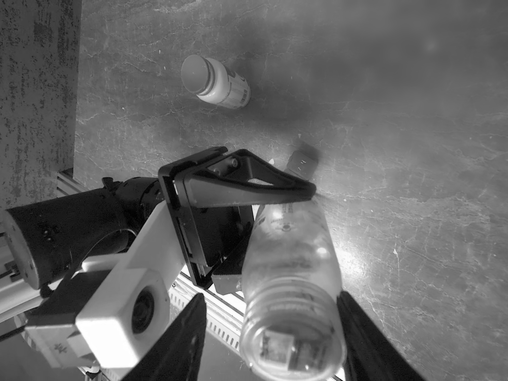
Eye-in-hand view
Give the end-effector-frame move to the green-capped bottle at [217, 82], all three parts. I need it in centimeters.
5.9 cm to the left, 7.4 cm up and 23.0 cm forward, gripper frame.
